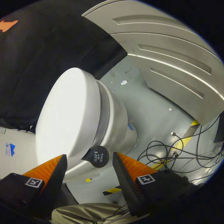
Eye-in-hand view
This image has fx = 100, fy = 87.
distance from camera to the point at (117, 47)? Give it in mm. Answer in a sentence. The camera sees the point at (117, 47) at a depth of 833 mm.
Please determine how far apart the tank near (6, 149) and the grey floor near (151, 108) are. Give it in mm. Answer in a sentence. The distance separating the tank near (6, 149) and the grey floor near (151, 108) is roughly 782 mm.
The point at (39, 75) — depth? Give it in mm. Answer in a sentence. The scene depth at the point at (39, 75) is 657 mm.
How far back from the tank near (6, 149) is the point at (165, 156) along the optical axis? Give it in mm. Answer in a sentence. Subtracting the depth of the tank near (6, 149) from that of the point at (165, 156) gives 180 mm.
